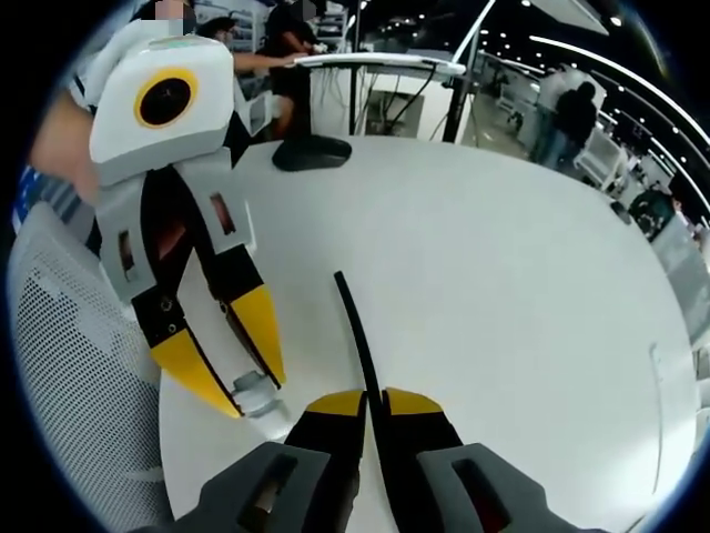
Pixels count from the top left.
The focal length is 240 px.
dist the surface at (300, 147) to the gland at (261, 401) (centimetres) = 26.4
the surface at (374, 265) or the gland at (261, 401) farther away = surface at (374, 265)
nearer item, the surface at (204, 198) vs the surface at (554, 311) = surface at (204, 198)
